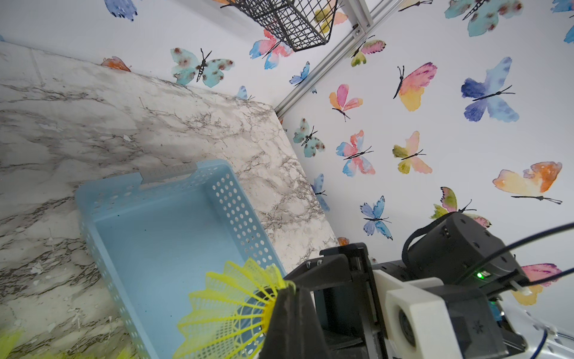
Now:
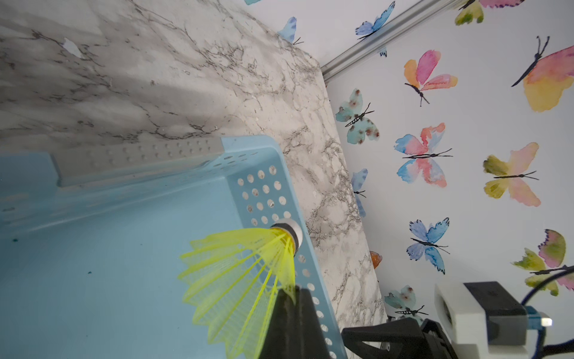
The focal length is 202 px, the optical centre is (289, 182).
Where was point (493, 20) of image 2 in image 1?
[373, 61]
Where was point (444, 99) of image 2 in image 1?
[358, 114]
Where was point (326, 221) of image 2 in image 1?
[286, 212]
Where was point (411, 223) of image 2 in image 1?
[361, 207]
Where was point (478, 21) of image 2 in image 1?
[364, 62]
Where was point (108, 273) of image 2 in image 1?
[152, 230]
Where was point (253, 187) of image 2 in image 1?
[220, 188]
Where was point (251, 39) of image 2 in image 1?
[215, 106]
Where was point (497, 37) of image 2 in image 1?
[377, 70]
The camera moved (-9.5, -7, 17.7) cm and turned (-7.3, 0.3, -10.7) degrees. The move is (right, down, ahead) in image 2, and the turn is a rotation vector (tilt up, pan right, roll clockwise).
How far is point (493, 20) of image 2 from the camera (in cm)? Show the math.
In image 1: (373, 61)
Lens distortion: small, but non-square pixels can throw off triangulation
Estimated depth ≈ 42.1 cm
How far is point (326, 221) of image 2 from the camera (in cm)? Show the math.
In image 1: (286, 212)
Lens distortion: small
With the camera's turn undone = (286, 212) rotated by (7.3, -0.3, 10.7) degrees = (282, 185)
Disparity in x = 282 - 326 = -44 px
Pixels from centre = 282 - 289 = -7 px
Depth = (focal length · move right - pixels from centre · move ahead) / disparity = (202 · (-9.5) - (-7) · 17.7) / (-44) = (-1919 - (-123.9)) / (-44) = -1795.1 / (-44) = 40.8 cm
